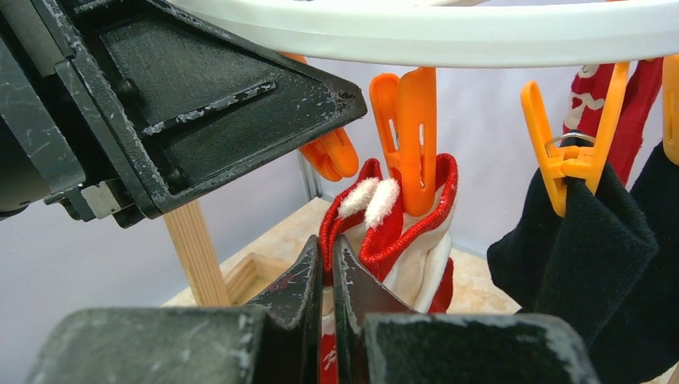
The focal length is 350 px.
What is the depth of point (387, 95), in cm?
12.0
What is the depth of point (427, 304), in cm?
14.4
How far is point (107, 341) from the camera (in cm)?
3.1
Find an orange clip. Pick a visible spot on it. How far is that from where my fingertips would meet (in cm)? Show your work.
Where the fingertips would meet: pixel (330, 242), depth ≈ 14.9 cm
Orange clip: pixel (402, 96), depth ≈ 11.4 cm
Ahead = object depth − fingertip depth = 11.4 − 14.9 = -3.5 cm
Right of the fingertips ≈ 2.5 cm
Down from the fingertips ≈ -5.3 cm
Straight-line distance = √(ahead² + right² + down²) = √((-3.5)² + 2.5² + (-5.3)²) = 6.8 cm
